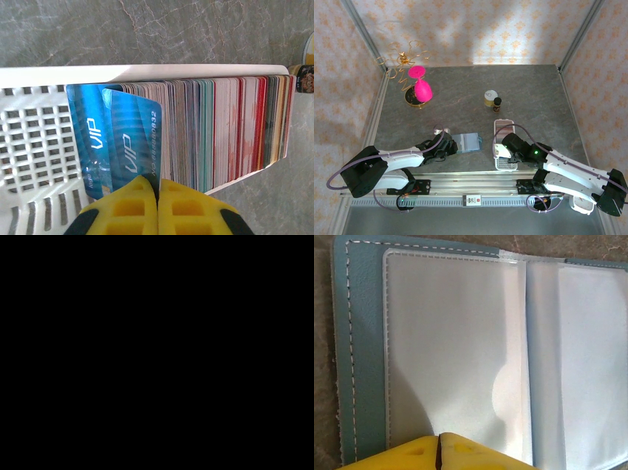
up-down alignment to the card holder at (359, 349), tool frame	0.03 m up
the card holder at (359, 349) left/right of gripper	left
